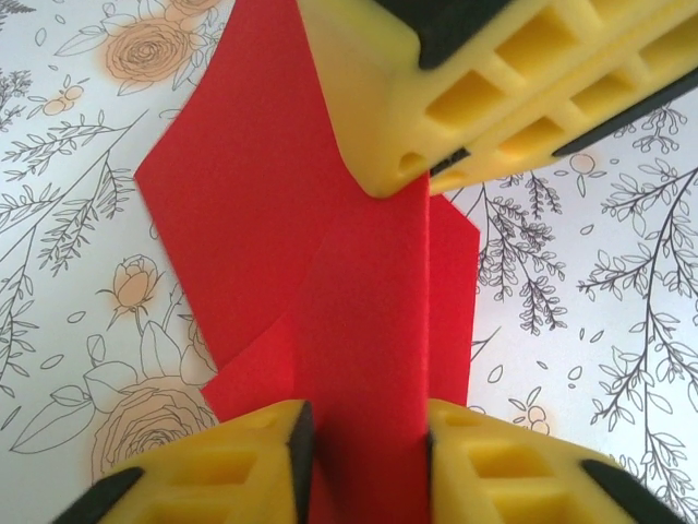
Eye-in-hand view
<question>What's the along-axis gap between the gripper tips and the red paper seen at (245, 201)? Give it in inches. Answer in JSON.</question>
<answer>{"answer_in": 2.6}</answer>
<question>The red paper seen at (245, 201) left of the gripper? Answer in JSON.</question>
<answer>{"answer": true}</answer>
